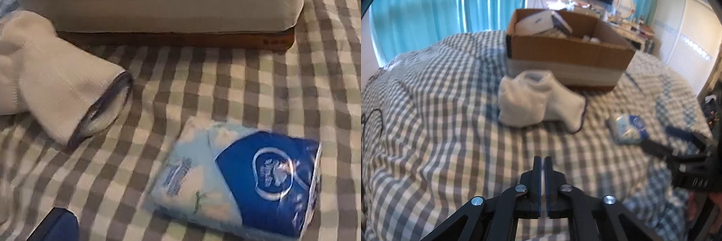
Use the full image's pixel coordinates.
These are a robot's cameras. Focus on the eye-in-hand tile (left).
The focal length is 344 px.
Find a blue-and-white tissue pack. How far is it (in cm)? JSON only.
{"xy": [240, 182], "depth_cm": 15.1}
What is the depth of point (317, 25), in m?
0.234
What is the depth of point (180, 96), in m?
0.211
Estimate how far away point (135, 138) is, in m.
0.198
